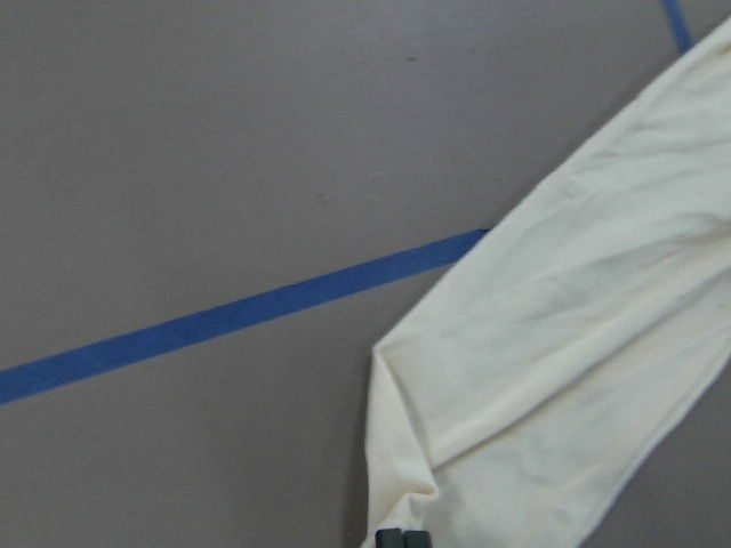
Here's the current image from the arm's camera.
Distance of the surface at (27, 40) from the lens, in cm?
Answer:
18.3 centimetres
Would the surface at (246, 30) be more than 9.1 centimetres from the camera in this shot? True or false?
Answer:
True
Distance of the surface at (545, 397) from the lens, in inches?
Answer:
8.0 inches
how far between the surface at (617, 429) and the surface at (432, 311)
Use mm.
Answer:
89 millimetres
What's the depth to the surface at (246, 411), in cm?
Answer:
17.9 centimetres
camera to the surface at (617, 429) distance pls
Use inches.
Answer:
8.3 inches
